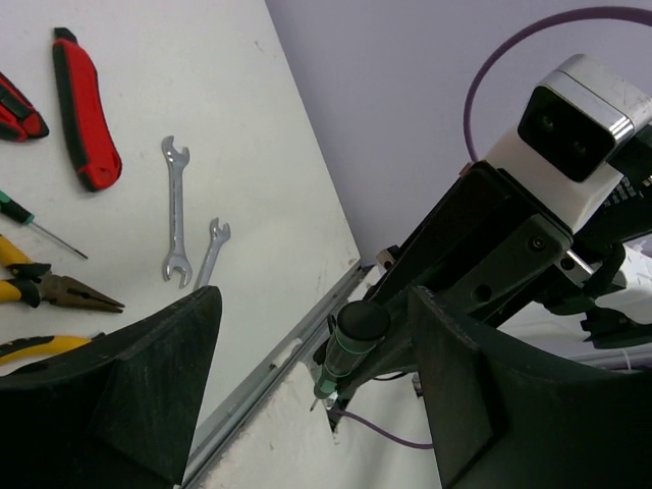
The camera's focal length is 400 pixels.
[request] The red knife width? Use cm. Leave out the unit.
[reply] 3.5
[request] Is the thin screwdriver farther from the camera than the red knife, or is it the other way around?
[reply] red knife
